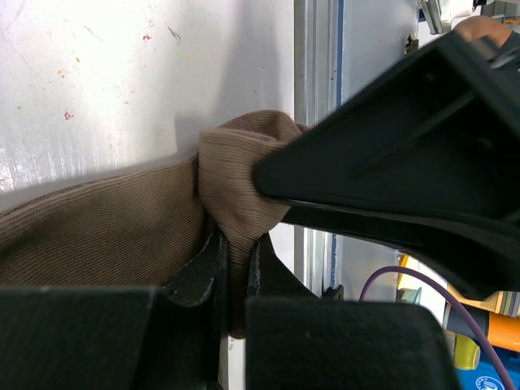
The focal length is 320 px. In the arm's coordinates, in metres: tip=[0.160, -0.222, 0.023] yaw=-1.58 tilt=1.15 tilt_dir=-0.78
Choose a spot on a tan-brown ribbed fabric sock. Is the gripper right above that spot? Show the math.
Tan-brown ribbed fabric sock: at (106, 236)
Where the gripper would land: (219, 229)
Error right in the picture: about -0.059 m
Error up in the picture: about 0.010 m (as if seen from straight overhead; perspective puts the point's pixel below the landing spot)
Picture right, in the arm's axes = (cos(yaw), sin(yaw)) = (cos(-1.58), sin(-1.58)) = (-0.009, -1.000)
Picture up, in the arm's axes = (-sin(yaw), cos(yaw)) = (1.000, -0.009)
Move = error right * picture right + error up * picture up = -0.059 * (-0.009, -1.000) + 0.010 * (1.000, -0.009) = (0.011, 0.059) m
Goal = tip + move = (0.160, -0.222) + (0.011, 0.059) = (0.171, -0.163) m
Distance to move = sqrt(0.011^2 + 0.059^2) = 0.060 m
Lined up (within 0.02 m)? 0.060 >= 0.02, so no
